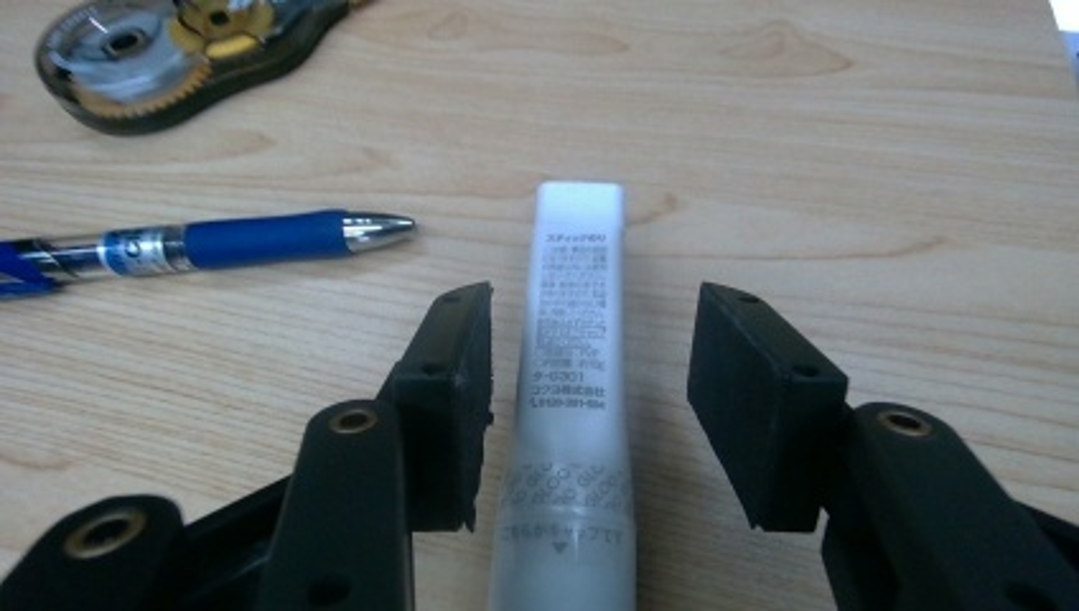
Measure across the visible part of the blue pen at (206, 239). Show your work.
Physical size ≈ 1.1 cm
Edges: (205, 223), (209, 269)
Apparent size = √((209 - 205)² + (269 - 223)²) = 46 px
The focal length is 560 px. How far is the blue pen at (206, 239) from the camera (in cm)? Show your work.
Depth = focal length × physical size / apparent size = 560 × 1.1 / 46 = 13.4 cm
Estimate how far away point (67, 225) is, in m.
0.149
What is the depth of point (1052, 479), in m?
0.109
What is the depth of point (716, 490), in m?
0.110
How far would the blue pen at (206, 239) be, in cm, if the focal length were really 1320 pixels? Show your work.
Depth = focal length × physical size / apparent size = 1320 × 1.1 / 46 = 31.6 cm
